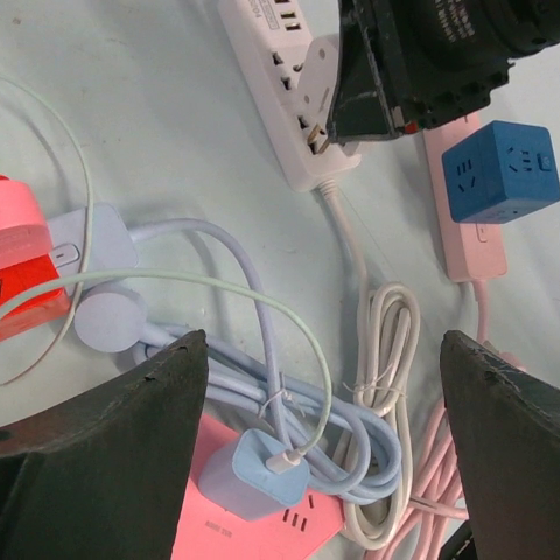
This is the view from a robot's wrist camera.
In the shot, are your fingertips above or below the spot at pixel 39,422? above
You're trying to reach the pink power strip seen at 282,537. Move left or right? left
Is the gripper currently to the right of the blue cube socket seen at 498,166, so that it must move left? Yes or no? no
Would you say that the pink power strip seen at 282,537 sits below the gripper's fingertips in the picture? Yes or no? yes
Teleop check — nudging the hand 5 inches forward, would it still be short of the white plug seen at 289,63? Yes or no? yes
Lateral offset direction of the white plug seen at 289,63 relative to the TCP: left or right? left
